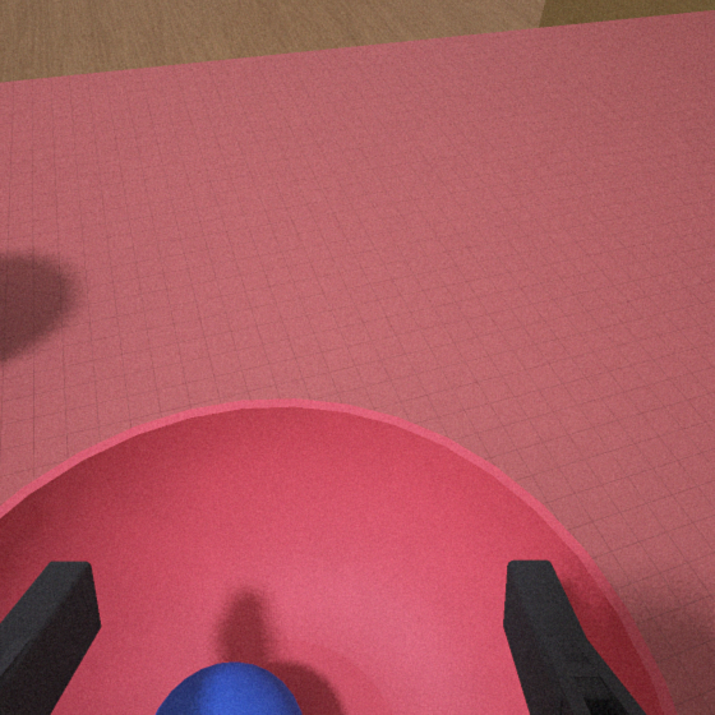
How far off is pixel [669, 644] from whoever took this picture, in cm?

19.2 cm

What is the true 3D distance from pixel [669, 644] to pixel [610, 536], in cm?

3.7 cm

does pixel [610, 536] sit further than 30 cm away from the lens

nope

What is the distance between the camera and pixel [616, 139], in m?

0.394 m

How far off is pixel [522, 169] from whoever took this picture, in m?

0.366 m

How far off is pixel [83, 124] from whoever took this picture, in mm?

377 mm

